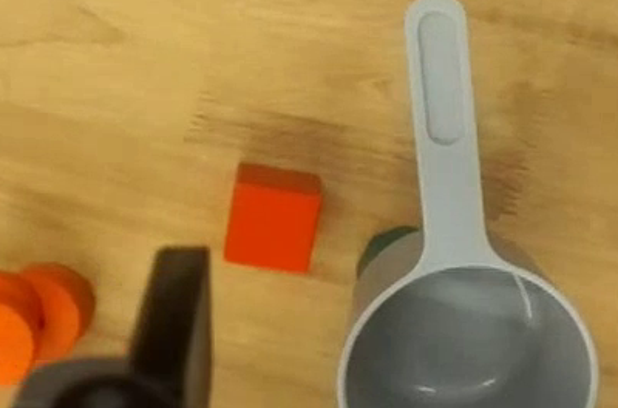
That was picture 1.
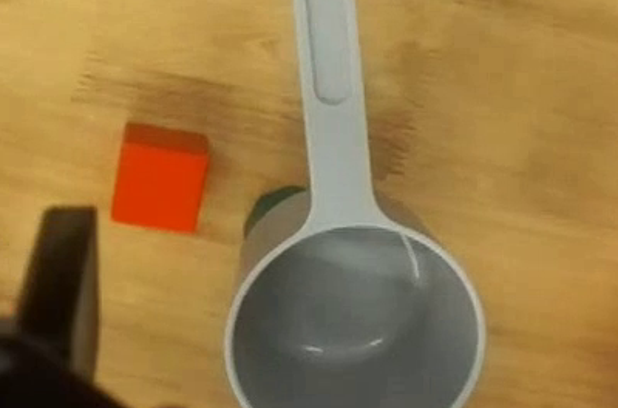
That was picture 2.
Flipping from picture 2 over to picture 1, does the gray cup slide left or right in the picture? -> right
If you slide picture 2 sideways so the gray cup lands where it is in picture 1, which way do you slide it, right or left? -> right
